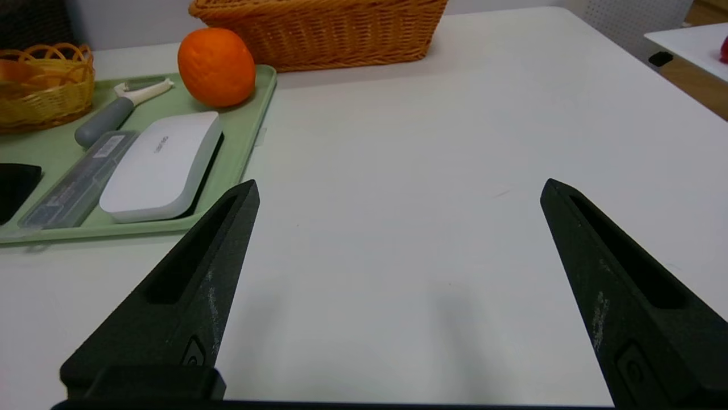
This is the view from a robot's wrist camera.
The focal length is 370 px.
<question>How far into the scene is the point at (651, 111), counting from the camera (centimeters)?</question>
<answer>32.8 centimeters</answer>
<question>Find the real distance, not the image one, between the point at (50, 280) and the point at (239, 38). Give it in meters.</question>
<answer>0.269 meters</answer>
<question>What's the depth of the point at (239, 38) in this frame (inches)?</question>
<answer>14.7 inches</answer>
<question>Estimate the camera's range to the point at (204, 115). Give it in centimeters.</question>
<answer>33.1 centimeters</answer>
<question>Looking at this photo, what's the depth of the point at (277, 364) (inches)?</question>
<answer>7.2 inches</answer>
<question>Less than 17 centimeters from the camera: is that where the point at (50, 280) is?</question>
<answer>no</answer>
